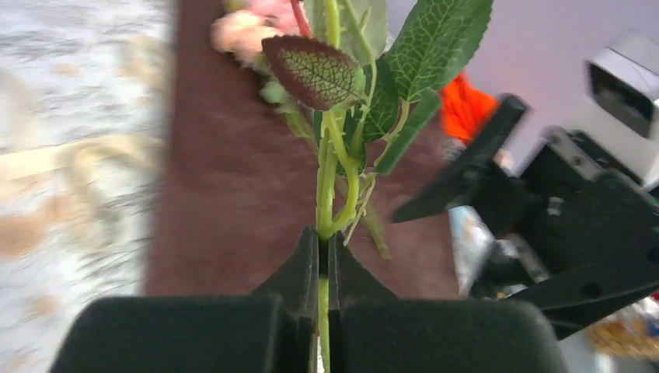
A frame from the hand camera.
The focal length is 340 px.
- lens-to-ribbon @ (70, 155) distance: 340 millimeters
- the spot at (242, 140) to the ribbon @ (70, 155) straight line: 201 millimeters
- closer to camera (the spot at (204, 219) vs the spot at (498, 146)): the spot at (498, 146)
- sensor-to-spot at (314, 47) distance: 102 millimeters
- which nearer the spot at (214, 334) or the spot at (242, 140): the spot at (214, 334)
